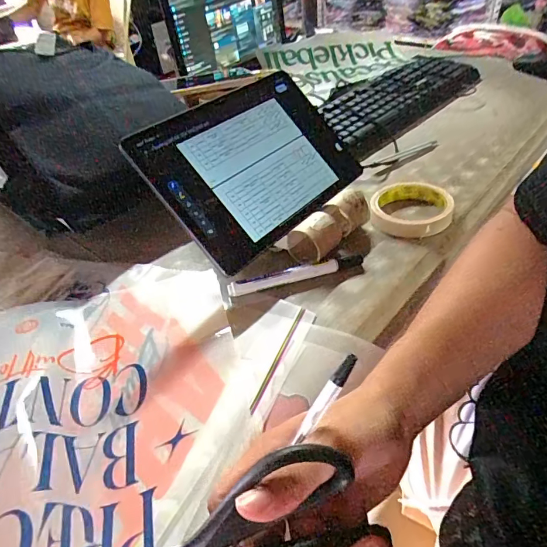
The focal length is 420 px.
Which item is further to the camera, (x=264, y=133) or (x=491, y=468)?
(x=264, y=133)

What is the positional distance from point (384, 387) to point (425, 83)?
2.312 ft

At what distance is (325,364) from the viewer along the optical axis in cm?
35.9

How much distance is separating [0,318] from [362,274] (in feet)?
1.191

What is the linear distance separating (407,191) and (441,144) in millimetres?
169

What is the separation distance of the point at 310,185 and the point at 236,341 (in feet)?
0.697

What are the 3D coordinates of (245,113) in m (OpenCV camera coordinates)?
(-0.032, -0.179, 0.478)

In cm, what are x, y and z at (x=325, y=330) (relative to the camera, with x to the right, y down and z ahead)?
(4.7, 5.2, 38.6)

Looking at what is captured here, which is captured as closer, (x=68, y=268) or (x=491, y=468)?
(x=491, y=468)

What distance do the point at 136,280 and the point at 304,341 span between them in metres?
0.197

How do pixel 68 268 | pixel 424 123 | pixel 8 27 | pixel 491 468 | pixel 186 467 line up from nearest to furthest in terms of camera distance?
pixel 186 467 < pixel 491 468 < pixel 68 268 < pixel 424 123 < pixel 8 27

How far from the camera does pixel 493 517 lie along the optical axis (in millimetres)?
371

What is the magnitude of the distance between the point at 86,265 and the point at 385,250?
0.340 metres

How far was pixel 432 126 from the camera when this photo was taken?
70.7 centimetres

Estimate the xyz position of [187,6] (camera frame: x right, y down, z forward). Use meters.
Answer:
(-0.160, -0.491, 0.782)

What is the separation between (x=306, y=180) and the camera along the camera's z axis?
493 millimetres

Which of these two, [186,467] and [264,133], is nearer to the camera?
[186,467]

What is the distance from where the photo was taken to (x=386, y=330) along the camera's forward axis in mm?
389

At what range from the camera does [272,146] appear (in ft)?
1.597

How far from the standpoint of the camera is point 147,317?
413 mm

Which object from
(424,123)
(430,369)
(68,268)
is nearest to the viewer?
(430,369)

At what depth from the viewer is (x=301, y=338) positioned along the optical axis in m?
0.380

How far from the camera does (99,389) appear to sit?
1.159 feet
